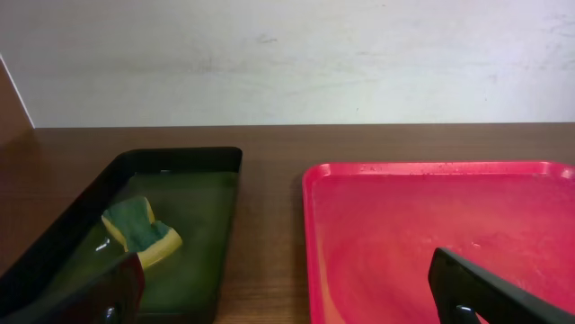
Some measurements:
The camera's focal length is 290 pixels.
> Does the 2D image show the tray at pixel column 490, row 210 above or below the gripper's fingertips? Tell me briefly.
The tray at pixel column 490, row 210 appears above the gripper's fingertips in the 2D image.
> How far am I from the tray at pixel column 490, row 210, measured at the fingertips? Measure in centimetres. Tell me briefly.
Looks like 38.5 centimeters.
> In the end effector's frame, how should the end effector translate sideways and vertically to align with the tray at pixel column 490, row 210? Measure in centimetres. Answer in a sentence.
To center the tray at pixel column 490, row 210 on the tool axis, the gripper moves 26.2 centimeters to the right and 14.7 centimeters down.
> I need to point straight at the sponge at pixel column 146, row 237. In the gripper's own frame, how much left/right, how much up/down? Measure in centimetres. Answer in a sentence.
The gripper should go 14.7 centimeters to the left and 13.1 centimeters down.
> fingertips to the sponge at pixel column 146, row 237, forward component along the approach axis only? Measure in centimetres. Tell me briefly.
Approx. 16.7 centimeters.
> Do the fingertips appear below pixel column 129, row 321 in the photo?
No.
